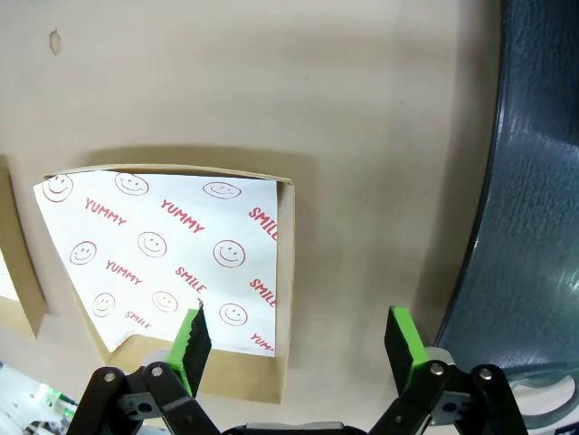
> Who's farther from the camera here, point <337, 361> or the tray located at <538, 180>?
Point <337, 361> is further away.
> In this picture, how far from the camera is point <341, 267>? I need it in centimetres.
The depth is 17.2 centimetres.
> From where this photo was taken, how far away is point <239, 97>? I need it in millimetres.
Somewhere near 139 millimetres.
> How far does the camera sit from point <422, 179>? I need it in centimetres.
14.8 centimetres.
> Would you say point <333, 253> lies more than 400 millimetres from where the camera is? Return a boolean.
False
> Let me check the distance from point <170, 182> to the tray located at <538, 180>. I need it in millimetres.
My estimate is 182 millimetres.
